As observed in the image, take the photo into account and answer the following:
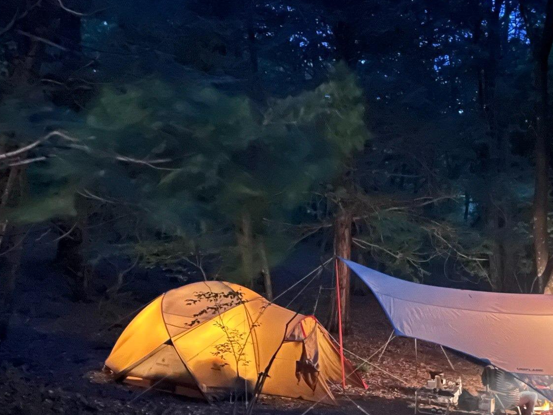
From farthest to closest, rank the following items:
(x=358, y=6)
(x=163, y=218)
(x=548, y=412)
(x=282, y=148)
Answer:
(x=358, y=6) > (x=548, y=412) > (x=282, y=148) > (x=163, y=218)

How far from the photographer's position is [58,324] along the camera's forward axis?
43.3ft

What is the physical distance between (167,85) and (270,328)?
412 centimetres

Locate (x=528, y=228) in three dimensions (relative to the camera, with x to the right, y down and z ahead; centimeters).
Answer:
(597, 50, 1649)

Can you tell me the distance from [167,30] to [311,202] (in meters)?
5.76

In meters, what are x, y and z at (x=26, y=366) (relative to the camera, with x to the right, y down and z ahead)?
(-3.13, 2.01, 9.53)

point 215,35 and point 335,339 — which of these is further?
point 335,339

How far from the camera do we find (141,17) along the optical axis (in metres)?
8.00

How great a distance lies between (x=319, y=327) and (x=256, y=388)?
411cm

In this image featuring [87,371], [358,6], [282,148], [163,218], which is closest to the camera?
[163,218]

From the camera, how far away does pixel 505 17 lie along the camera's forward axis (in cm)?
1650

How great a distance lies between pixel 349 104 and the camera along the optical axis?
8746 mm

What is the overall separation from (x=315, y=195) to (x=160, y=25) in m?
4.00

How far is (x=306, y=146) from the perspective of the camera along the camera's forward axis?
7.29 m

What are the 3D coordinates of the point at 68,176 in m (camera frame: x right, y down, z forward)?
(-1.70, -0.25, 6.19)

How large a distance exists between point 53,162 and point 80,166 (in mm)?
504

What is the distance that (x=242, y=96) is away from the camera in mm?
7074

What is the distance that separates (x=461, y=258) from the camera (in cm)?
1335

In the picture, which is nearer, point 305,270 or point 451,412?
point 451,412

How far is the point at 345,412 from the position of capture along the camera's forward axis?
8.68 m

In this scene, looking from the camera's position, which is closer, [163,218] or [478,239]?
[163,218]

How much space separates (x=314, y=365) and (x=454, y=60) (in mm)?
8974

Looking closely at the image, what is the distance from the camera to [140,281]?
683 inches
